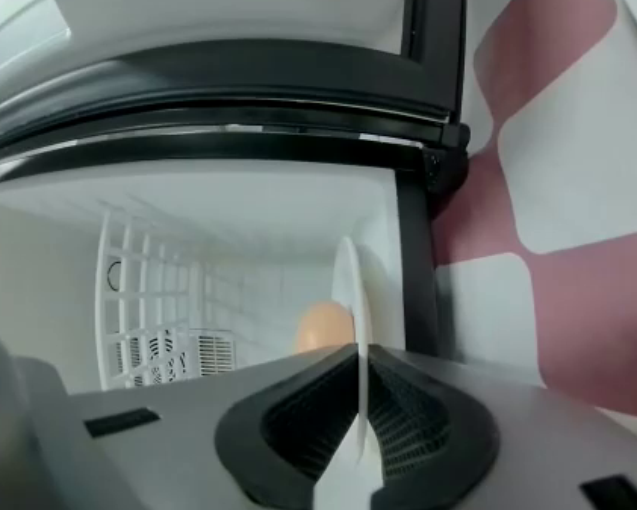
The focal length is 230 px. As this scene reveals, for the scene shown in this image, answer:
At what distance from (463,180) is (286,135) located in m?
0.118

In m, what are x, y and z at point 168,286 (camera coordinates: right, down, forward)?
(-0.174, 0.038, 0.252)

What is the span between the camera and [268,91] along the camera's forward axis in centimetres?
8.1

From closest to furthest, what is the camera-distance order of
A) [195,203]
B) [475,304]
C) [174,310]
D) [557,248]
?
[557,248] → [475,304] → [195,203] → [174,310]

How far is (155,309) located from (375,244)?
0.239 meters

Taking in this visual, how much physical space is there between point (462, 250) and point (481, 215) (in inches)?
1.15

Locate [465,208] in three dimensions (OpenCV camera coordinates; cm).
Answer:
(9.5, -3.0, 12.8)

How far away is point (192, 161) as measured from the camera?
0.421ft

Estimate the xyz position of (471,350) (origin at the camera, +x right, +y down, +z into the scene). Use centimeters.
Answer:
(9.5, 6.4, 12.2)

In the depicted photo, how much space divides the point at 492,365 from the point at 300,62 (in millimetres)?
180

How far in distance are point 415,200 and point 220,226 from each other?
17.5 centimetres

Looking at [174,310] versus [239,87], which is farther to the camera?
[174,310]

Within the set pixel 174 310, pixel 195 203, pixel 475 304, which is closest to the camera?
pixel 475 304

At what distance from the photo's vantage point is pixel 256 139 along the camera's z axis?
131mm

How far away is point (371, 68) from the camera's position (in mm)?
77

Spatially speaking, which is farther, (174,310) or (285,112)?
(174,310)

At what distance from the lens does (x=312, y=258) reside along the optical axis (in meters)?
0.313

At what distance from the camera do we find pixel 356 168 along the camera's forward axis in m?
0.135

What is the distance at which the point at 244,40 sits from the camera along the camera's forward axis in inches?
2.83

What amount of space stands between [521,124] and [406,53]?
0.222 ft

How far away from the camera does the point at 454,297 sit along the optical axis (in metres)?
0.142

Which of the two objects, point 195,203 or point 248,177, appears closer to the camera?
point 248,177

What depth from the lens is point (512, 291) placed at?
9.1cm
